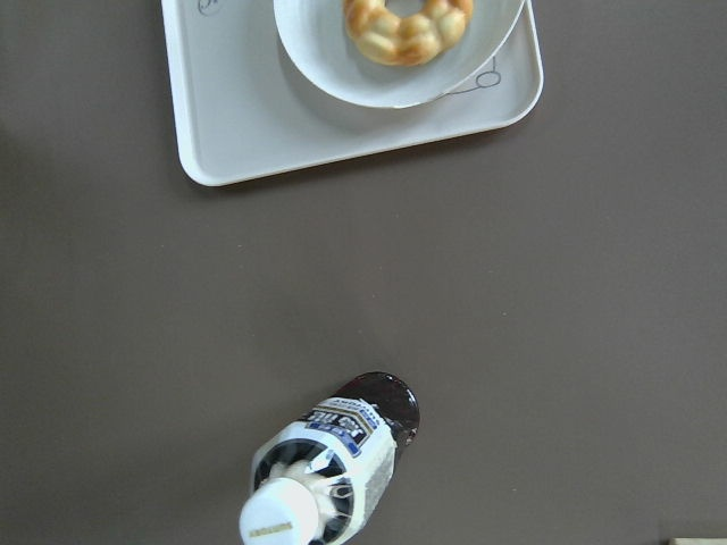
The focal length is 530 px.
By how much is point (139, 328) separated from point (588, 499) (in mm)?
404

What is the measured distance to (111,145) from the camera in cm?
50.3

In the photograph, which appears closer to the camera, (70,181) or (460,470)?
(460,470)

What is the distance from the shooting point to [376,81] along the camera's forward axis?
42.6 centimetres

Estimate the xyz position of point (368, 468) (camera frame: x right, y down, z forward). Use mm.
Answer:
(2, 107, 284)

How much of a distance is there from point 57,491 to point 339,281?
35.2cm

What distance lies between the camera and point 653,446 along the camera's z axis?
1.223 feet

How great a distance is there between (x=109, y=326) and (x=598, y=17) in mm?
493

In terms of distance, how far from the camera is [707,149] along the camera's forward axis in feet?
1.213

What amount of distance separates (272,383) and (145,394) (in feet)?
0.419

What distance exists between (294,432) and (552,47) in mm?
335

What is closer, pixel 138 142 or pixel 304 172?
pixel 304 172

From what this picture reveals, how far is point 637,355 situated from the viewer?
0.378 meters

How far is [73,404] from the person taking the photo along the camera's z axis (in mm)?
506

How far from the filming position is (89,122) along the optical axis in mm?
511

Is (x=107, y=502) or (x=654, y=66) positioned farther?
(x=107, y=502)

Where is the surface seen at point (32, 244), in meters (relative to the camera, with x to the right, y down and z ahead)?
(-0.333, -0.026, 0.525)

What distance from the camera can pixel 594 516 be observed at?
0.381m

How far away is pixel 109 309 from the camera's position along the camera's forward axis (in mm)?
498

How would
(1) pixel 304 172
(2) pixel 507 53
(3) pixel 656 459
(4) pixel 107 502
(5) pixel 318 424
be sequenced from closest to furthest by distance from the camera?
(5) pixel 318 424, (3) pixel 656 459, (2) pixel 507 53, (1) pixel 304 172, (4) pixel 107 502

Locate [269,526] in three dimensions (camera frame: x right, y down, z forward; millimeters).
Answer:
(-43, 116, 238)

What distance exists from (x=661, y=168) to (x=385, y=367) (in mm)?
253

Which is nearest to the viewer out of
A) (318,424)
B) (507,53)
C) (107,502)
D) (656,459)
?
(318,424)
